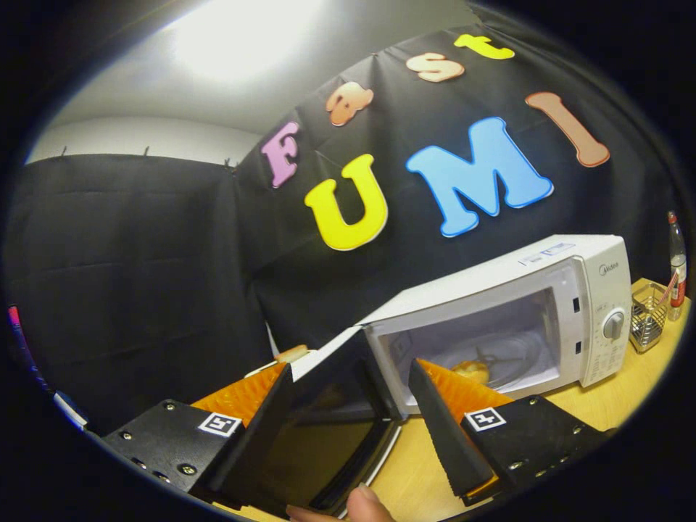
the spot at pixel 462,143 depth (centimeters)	50.4
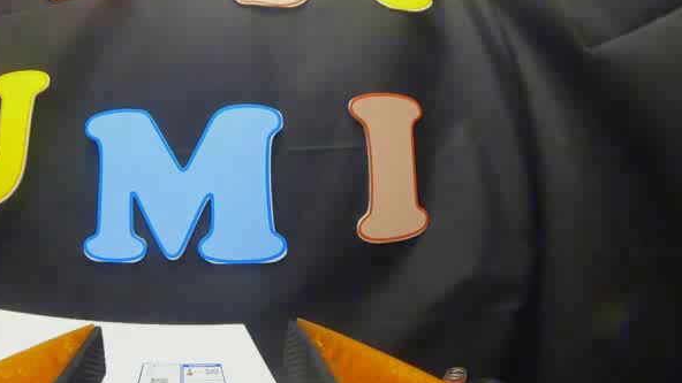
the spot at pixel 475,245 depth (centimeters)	67.9
